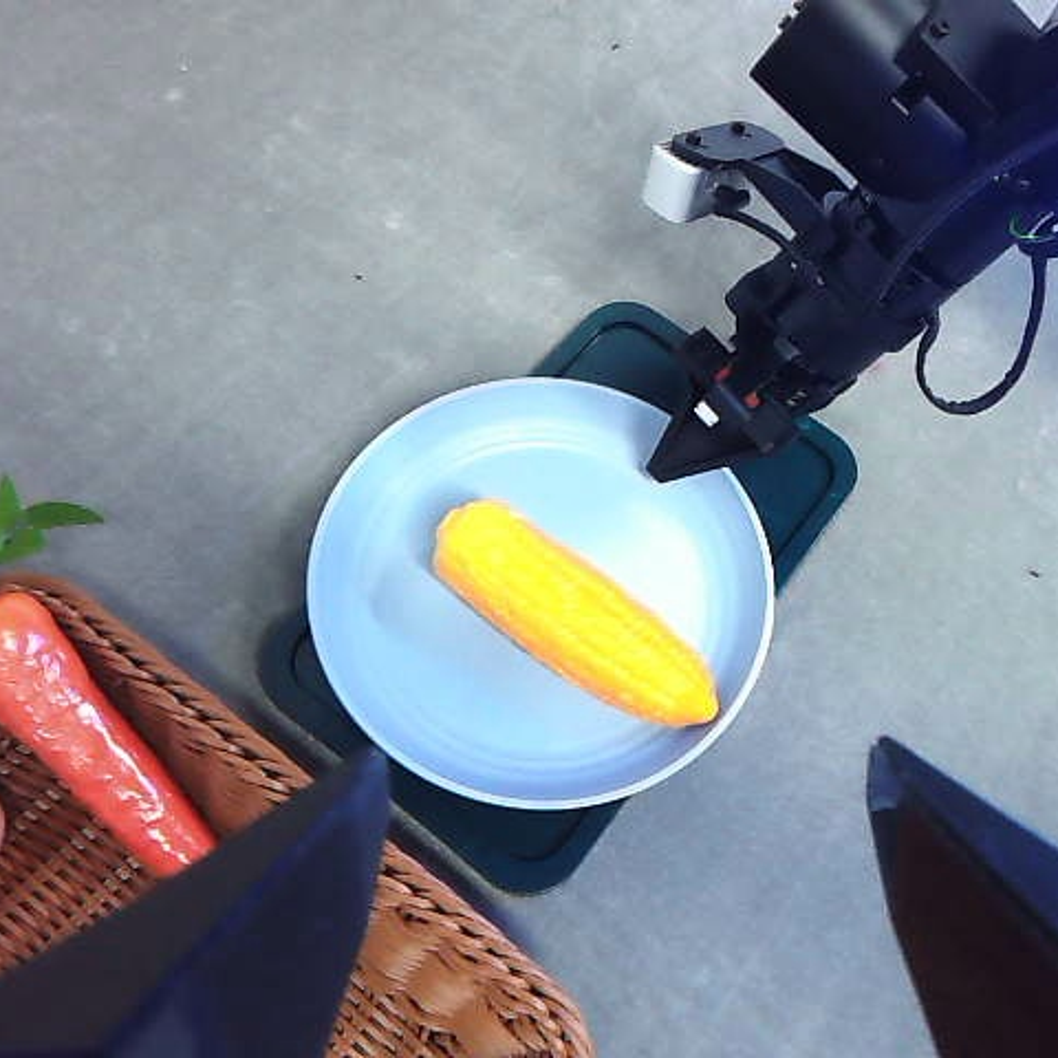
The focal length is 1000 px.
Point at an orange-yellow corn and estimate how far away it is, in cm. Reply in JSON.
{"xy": [571, 609], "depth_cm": 40.9}
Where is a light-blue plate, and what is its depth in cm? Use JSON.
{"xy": [419, 660], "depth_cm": 44.2}
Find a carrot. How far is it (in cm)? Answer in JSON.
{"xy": [76, 728], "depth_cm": 35.8}
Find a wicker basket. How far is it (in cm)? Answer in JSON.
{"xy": [439, 970], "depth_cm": 35.6}
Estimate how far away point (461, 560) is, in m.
0.417
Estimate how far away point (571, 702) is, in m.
0.440
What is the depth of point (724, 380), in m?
0.429
